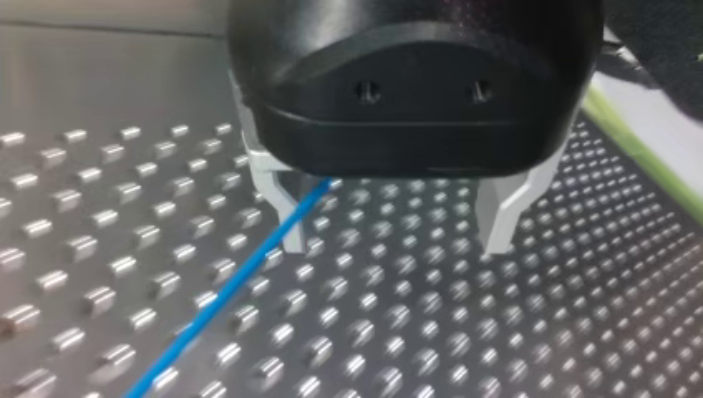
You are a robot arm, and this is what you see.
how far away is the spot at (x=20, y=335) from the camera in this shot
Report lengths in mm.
around 136 millimetres
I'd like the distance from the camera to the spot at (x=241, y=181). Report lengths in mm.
around 210 millimetres
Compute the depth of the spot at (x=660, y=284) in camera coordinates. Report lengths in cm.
around 30.9 centimetres
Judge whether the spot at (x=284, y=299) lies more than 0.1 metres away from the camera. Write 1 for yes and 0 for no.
1
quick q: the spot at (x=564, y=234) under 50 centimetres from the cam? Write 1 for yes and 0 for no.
1
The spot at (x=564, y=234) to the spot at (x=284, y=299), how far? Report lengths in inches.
around 7.4 inches
